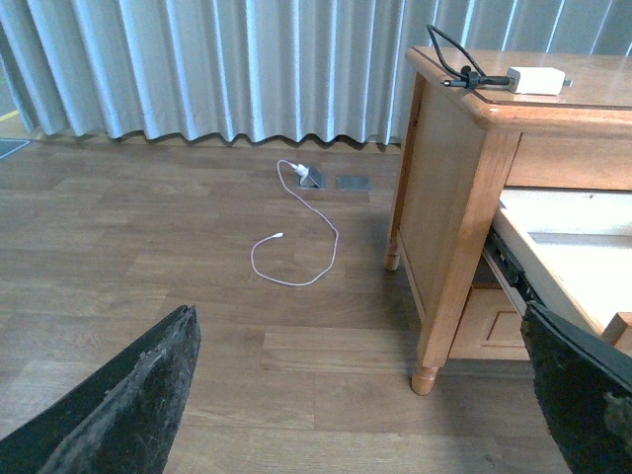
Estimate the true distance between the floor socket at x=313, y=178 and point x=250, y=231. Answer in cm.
approximately 40.7 centimetres
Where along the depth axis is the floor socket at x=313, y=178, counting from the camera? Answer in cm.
approximately 145.2 centimetres
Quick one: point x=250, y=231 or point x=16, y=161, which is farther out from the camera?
point x=16, y=161
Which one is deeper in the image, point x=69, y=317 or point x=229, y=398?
point x=69, y=317
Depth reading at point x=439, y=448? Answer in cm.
approximately 62.1 centimetres
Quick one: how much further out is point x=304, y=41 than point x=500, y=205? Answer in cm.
approximately 101.9 centimetres
